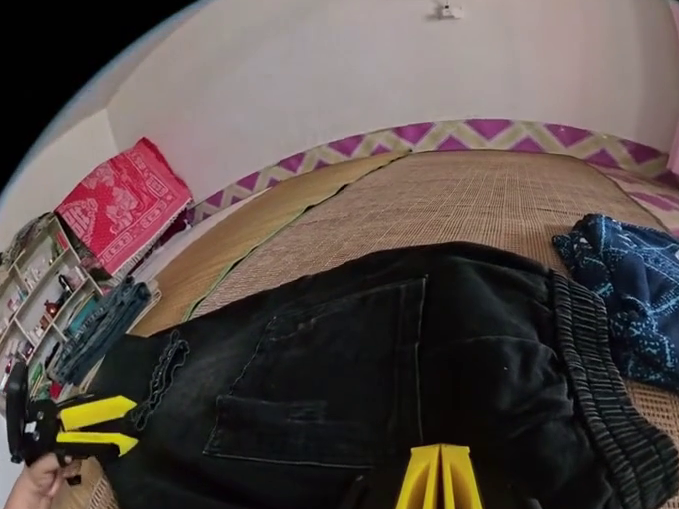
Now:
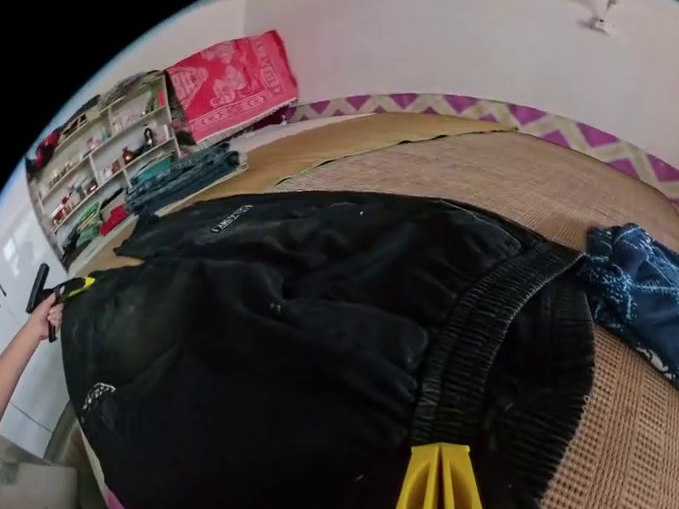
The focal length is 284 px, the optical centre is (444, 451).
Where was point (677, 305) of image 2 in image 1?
out of view
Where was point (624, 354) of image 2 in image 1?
[672, 403]
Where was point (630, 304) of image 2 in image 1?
[668, 349]
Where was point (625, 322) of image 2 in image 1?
[665, 370]
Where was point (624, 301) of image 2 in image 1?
[661, 348]
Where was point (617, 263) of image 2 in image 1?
[628, 291]
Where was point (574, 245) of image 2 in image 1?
[549, 264]
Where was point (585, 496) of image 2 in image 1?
out of view
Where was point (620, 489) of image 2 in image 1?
out of view
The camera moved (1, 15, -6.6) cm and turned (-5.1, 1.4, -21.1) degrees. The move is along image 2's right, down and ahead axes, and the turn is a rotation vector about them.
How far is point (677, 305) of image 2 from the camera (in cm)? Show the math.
Match in image 1: out of view, so can't triangulate
Depth by eye ≈ 30.5 cm
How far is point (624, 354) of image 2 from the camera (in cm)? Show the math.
Match in image 1: (672, 403)
Lens distortion: too large to triangulate
Depth by eye ≈ 32.3 cm
